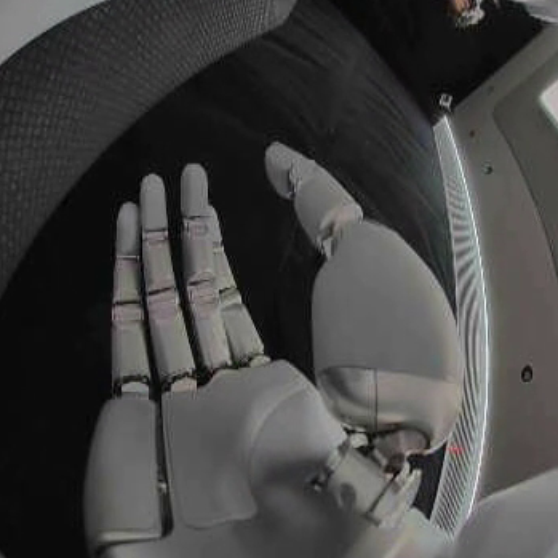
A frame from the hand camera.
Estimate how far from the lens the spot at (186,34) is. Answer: 7.8 inches from the camera.
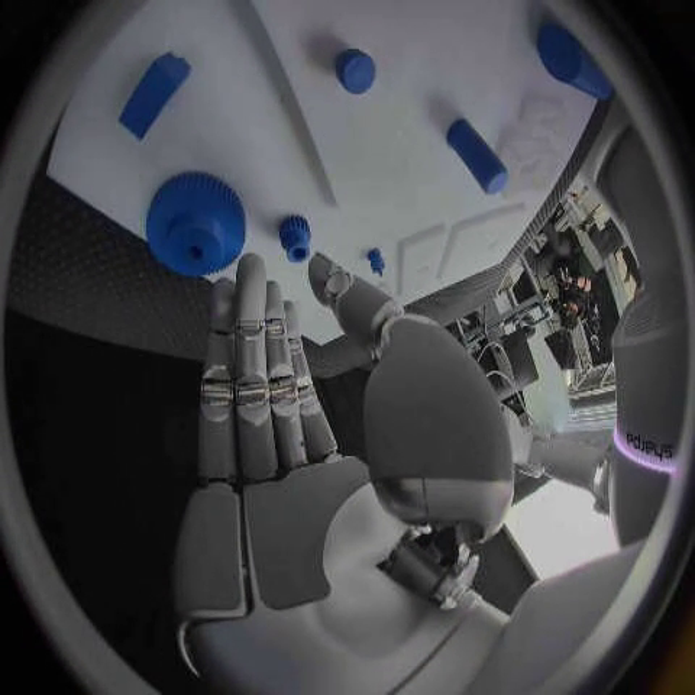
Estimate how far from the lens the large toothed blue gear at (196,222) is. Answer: 2.9 inches from the camera.
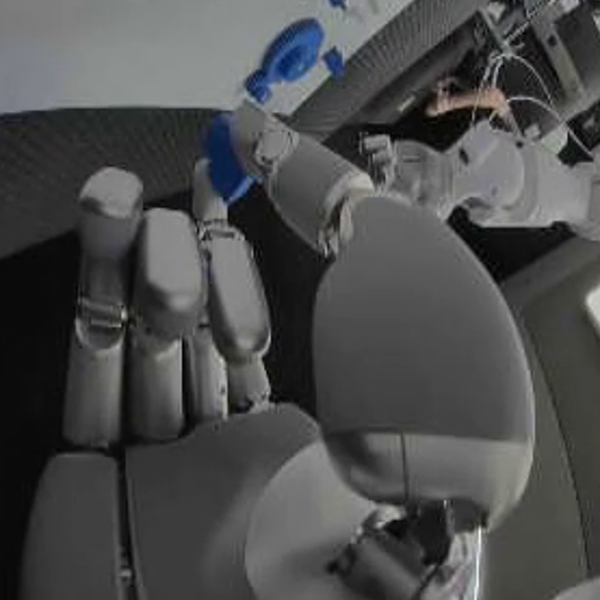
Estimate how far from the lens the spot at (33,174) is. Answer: 5.3 inches from the camera.
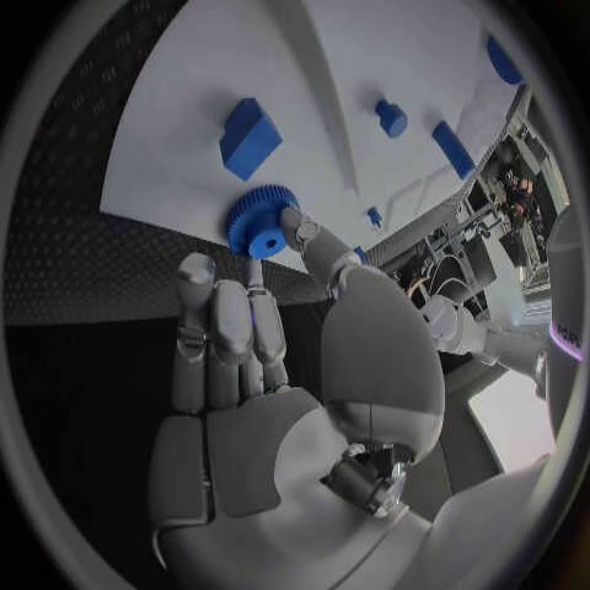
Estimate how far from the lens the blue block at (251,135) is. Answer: 1.8 inches from the camera.
